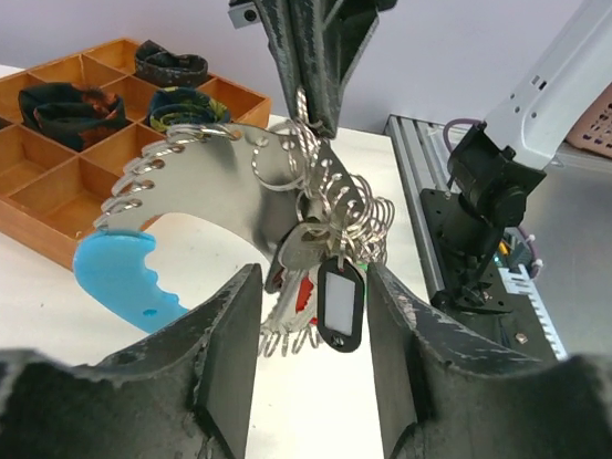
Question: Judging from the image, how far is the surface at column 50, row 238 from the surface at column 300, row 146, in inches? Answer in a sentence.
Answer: The estimated distance from the surface at column 300, row 146 to the surface at column 50, row 238 is 12.7 in.

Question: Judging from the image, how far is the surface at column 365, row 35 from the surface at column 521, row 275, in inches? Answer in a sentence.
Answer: The estimated distance from the surface at column 521, row 275 to the surface at column 365, row 35 is 16.9 in.

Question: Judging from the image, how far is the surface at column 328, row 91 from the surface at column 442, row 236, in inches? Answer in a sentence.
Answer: The estimated distance from the surface at column 442, row 236 to the surface at column 328, row 91 is 15.9 in.

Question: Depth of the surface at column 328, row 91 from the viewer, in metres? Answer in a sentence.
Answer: Relative to the camera, the surface at column 328, row 91 sits at a depth of 0.148 m.

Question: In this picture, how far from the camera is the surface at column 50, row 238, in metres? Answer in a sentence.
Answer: In this image, the depth of the surface at column 50, row 238 is roughly 0.382 m.

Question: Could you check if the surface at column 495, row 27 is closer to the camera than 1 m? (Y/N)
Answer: Y

